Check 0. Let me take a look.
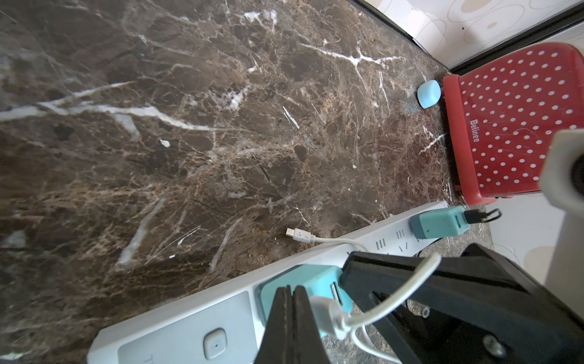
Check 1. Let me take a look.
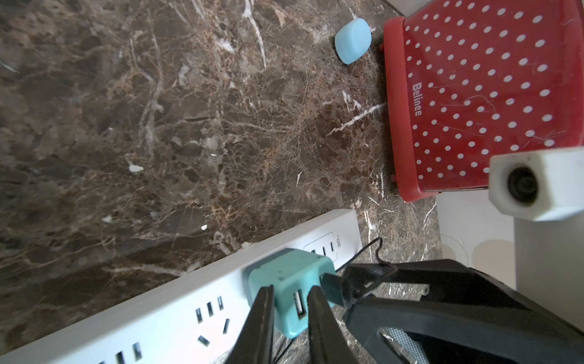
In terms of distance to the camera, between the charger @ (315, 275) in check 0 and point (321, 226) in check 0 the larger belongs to point (321, 226) in check 0.
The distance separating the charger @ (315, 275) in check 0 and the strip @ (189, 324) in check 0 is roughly 7.3 centimeters.
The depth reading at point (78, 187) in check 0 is 11.6 centimeters.
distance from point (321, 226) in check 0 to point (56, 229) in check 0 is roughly 19.1 centimeters
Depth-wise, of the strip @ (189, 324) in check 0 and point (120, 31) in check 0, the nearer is the strip @ (189, 324) in check 0.
